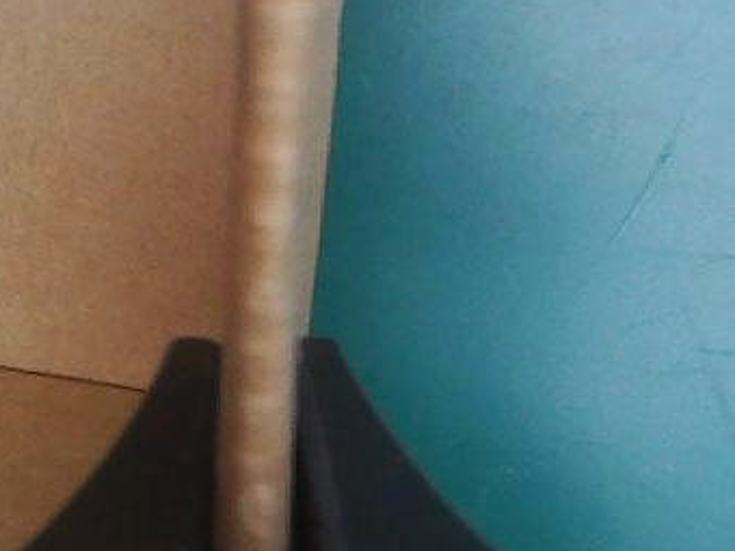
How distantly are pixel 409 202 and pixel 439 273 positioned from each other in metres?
0.02

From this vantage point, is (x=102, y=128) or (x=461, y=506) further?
(x=461, y=506)

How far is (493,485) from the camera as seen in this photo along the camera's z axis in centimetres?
26.2

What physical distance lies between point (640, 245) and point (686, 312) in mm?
18

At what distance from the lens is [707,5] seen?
0.781 feet

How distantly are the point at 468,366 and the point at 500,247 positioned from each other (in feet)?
0.10

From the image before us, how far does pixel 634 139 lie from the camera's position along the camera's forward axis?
0.802ft

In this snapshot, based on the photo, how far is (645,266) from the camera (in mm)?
250

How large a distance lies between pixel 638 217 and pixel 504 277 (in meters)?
0.03

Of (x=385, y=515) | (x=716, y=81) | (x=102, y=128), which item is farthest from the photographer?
(x=716, y=81)

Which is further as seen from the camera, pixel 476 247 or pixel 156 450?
pixel 476 247

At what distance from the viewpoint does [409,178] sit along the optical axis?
0.25m

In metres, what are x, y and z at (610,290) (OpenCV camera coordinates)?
(0.054, 0.003, 0.251)

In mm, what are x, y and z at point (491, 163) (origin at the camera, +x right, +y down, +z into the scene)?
(28, -26, 247)

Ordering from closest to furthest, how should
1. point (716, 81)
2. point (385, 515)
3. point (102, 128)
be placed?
point (385, 515)
point (102, 128)
point (716, 81)

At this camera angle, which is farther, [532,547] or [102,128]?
[532,547]

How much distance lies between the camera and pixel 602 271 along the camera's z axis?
251 millimetres

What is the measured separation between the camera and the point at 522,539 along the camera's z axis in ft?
0.87

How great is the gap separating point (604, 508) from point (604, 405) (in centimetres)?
2.4

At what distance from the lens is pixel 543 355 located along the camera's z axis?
255 millimetres

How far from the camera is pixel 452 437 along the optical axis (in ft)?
0.85

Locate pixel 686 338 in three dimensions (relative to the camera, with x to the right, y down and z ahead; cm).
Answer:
(7.0, 1.3, 25.2)

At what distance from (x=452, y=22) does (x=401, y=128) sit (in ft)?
0.09
